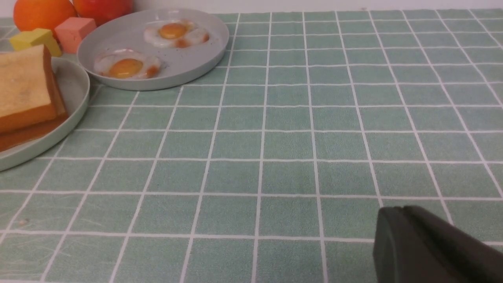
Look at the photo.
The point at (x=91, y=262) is 0 centimetres above the table.
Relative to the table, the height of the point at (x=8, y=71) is 5 centimetres.
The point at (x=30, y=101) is 5 centimetres above the table.
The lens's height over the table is 23 centimetres.
